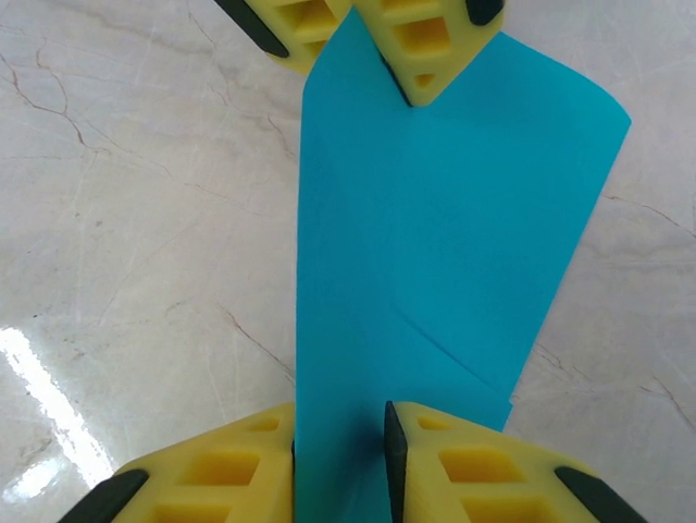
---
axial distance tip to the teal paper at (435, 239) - 4.1 centimetres
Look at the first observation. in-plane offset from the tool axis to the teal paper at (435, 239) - 2.4 centimetres to the right; 2.6 centimetres up
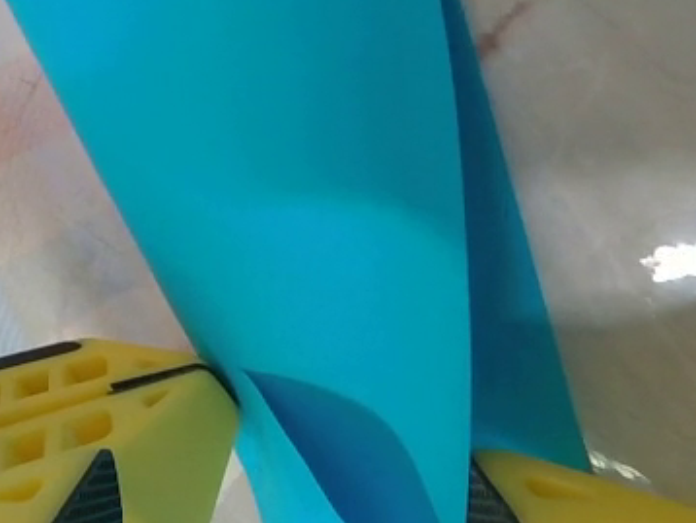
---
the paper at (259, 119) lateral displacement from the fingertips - 0.3 centimetres to the left
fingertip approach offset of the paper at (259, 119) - 3.1 centimetres
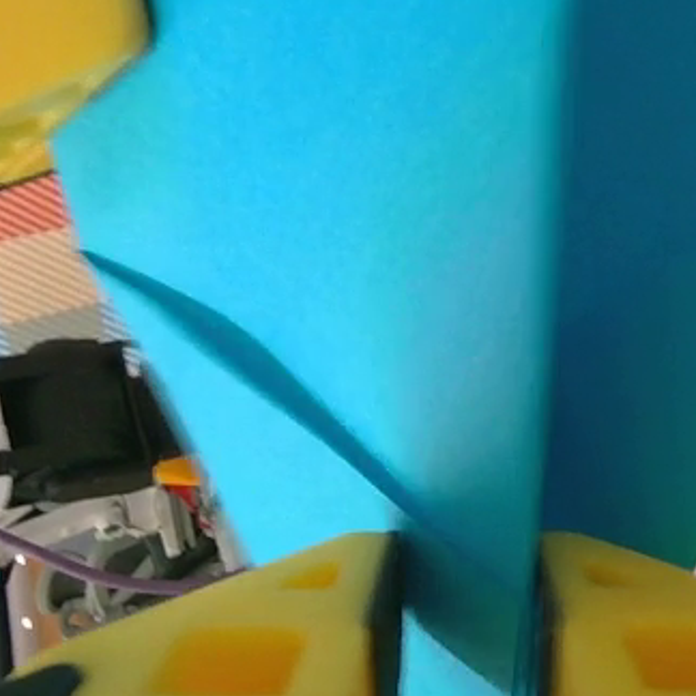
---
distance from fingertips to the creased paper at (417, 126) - 5.0 centimetres
